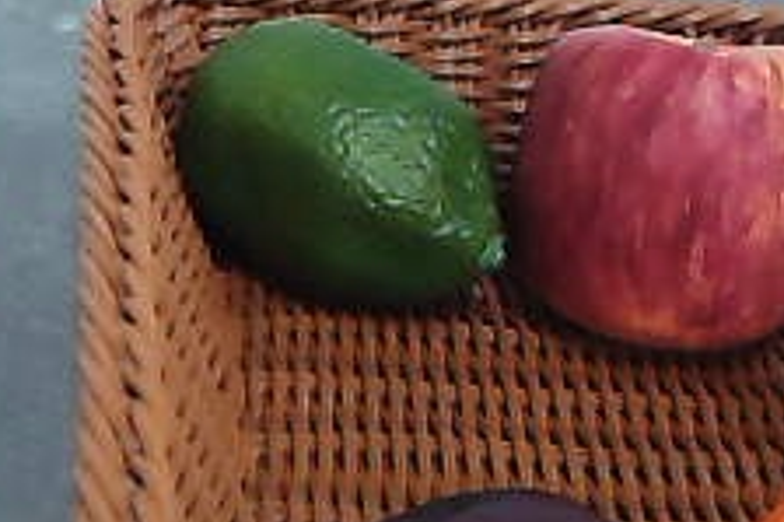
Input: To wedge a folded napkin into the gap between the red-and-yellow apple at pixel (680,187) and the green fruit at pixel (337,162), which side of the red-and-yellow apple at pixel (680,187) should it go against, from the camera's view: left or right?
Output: Left
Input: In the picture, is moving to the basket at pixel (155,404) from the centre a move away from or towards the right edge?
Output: Away from
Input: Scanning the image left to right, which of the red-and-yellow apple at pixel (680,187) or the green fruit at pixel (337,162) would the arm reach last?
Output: The red-and-yellow apple
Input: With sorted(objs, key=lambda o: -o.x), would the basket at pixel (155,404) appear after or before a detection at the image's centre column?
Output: After
